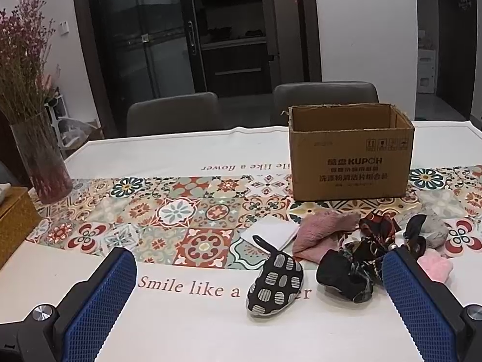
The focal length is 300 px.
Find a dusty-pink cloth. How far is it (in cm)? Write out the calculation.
Location: (320, 228)
Endpoints: (316, 263), (332, 210)
Size in the image = √((332 − 316)² + (263 − 210)²) = 55 px
Physical size ≈ 8.8 cm
Depth = focal length × physical size ÷ size in the image = 300 × 8.8 ÷ 55 = 48.0 cm
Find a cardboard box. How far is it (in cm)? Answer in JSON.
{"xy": [353, 151], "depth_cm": 51.7}
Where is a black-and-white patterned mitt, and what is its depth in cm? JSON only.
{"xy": [277, 287], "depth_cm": 36.8}
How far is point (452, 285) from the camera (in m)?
0.351
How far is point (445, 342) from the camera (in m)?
0.060
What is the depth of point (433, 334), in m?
0.068
